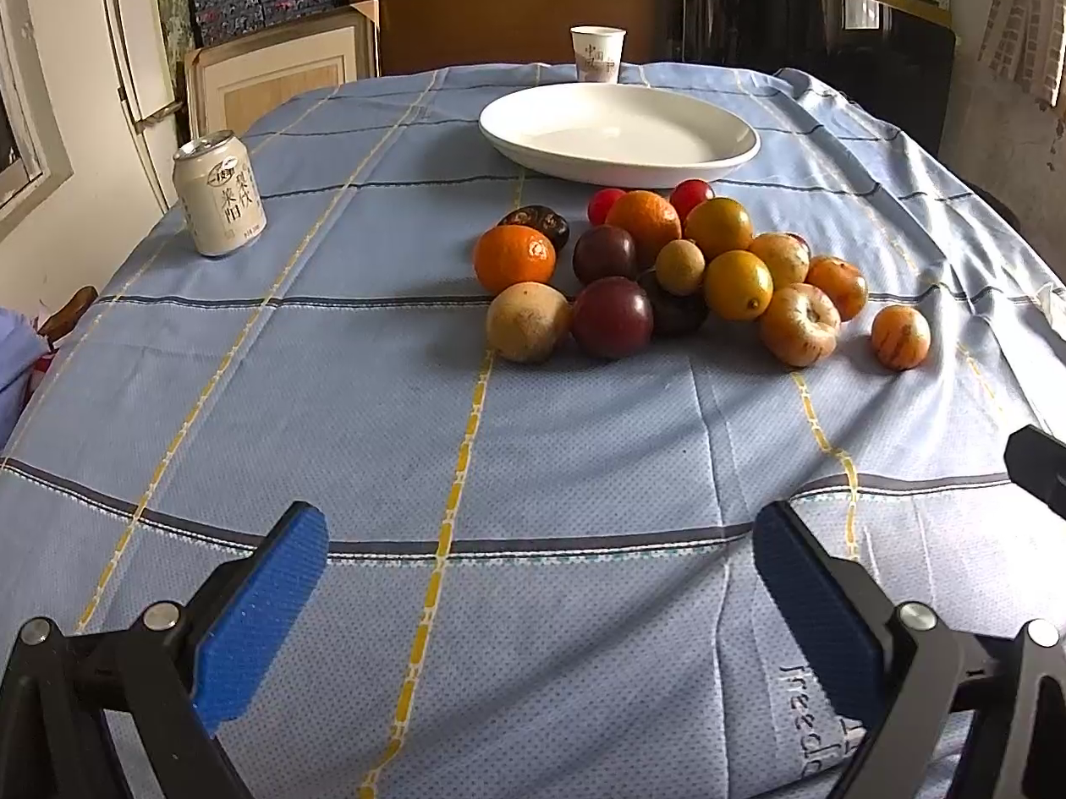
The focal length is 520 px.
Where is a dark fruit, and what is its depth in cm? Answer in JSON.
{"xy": [614, 322], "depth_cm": 24.5}
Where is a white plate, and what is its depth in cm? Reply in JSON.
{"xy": [610, 135], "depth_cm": 48.2}
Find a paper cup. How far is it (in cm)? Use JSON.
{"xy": [596, 44], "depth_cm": 58.4}
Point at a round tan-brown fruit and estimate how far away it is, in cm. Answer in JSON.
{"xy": [798, 326], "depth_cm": 24.0}
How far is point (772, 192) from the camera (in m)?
0.409
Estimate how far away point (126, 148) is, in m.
1.060
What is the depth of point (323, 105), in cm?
63.6
